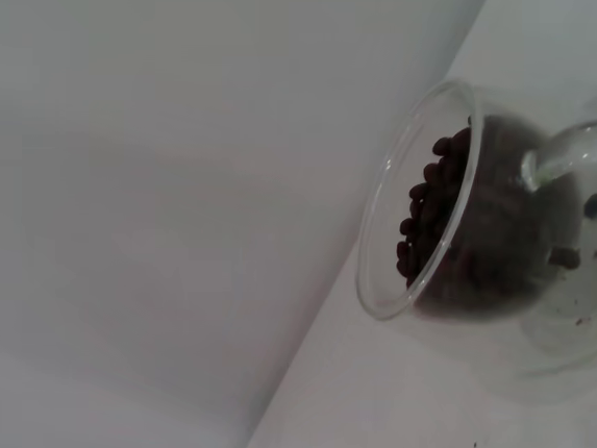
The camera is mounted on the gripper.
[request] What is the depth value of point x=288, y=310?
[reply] 22.6 inches
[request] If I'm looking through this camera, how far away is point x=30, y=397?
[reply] 23.6 inches
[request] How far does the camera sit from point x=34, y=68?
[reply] 18.3 inches
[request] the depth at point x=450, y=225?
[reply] 7.2 inches
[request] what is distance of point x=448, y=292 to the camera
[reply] 8.0 inches
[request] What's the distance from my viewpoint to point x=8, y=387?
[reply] 23.3 inches
